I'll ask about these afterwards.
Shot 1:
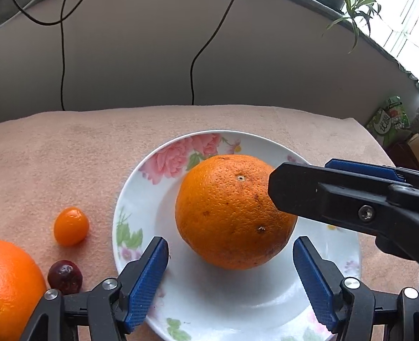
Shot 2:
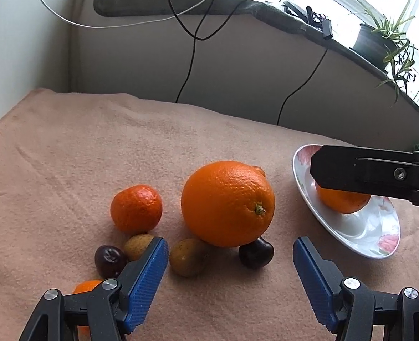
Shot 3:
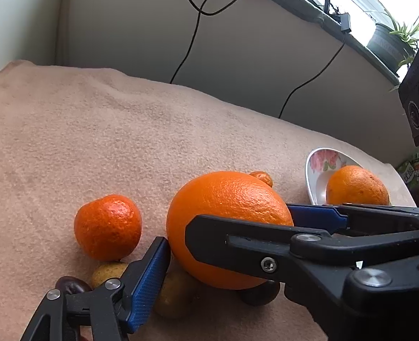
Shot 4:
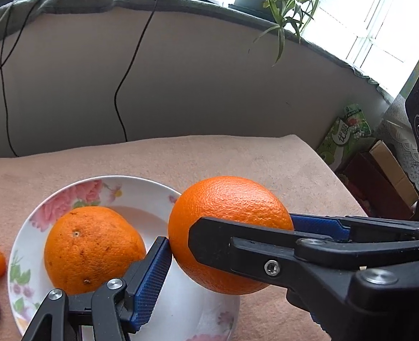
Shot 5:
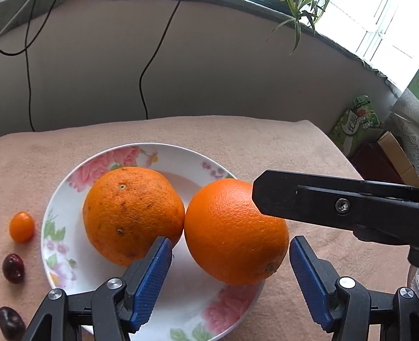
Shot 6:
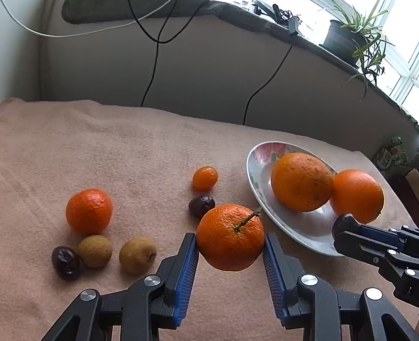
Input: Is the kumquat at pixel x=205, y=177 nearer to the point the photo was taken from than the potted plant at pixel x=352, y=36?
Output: Yes.
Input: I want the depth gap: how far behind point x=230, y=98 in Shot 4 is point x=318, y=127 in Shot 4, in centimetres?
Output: 21.4 centimeters.
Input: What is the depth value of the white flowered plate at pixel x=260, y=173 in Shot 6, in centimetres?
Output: 24.8 centimeters.
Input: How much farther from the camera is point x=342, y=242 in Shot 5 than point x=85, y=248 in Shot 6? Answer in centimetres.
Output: 8.2 centimeters.
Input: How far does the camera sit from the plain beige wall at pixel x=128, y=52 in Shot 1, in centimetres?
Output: 29.4 centimeters.
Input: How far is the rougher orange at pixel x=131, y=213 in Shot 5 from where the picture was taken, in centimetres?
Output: 12.1 centimeters.
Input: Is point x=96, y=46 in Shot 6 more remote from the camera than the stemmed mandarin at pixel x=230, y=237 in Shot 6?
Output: Yes.
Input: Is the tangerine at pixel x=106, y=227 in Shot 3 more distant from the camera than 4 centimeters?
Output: Yes.
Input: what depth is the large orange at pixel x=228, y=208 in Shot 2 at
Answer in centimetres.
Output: 12.9 centimeters.
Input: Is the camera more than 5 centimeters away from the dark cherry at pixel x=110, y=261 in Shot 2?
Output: Yes.
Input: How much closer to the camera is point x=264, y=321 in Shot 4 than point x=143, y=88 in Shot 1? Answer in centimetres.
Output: 20.4 centimeters.
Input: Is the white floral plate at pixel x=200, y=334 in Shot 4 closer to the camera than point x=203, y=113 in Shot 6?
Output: Yes.
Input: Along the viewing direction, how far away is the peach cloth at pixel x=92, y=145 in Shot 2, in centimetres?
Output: 21.3 centimeters.
